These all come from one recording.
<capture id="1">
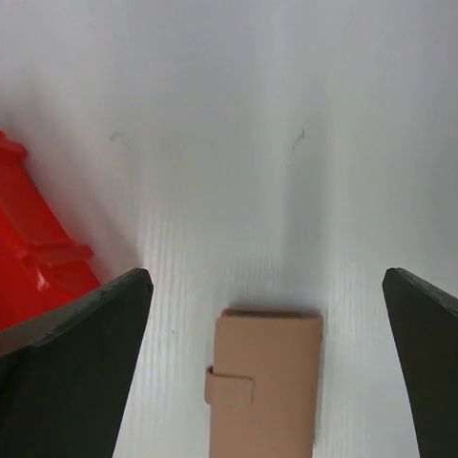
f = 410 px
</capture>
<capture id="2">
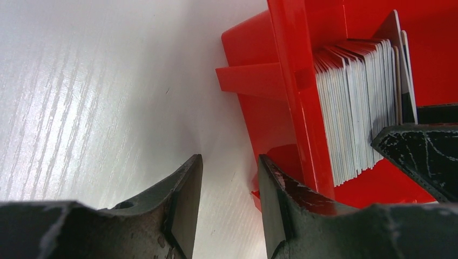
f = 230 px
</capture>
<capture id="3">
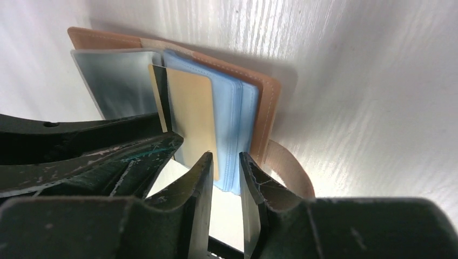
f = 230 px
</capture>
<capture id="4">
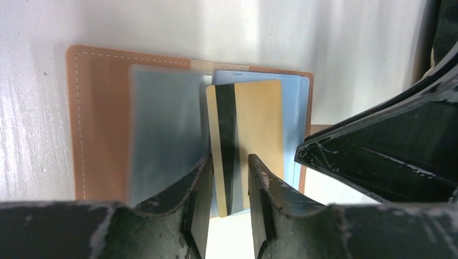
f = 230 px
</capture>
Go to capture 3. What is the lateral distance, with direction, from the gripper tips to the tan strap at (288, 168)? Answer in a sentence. Centering the tool tip on the tan strap at (288, 168) calls for a sideways translation of 1.6 inches to the right.
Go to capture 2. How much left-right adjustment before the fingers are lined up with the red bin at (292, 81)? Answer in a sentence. Seen from the wrist camera, the red bin at (292, 81) is offset from the fingertips by 0.8 inches to the right.
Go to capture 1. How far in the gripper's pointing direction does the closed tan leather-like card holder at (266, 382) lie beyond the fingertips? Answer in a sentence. The along-axis distance from the fingertips to the closed tan leather-like card holder at (266, 382) works out to 0.6 inches.
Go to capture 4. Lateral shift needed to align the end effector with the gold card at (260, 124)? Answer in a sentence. Laterally, the gold card at (260, 124) lies away from the gripper tips by 0.8 inches to the right.
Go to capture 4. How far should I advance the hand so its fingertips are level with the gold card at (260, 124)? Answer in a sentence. The gold card at (260, 124) lies ahead of the gripper tips, along the gripper axis, by 0.9 inches.
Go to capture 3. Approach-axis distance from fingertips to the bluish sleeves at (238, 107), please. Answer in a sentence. The remaining forward travel before the fingers are even with the bluish sleeves at (238, 107) is 0.6 inches.
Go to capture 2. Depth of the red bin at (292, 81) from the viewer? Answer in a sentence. The depth of the red bin at (292, 81) is 3.1 inches.
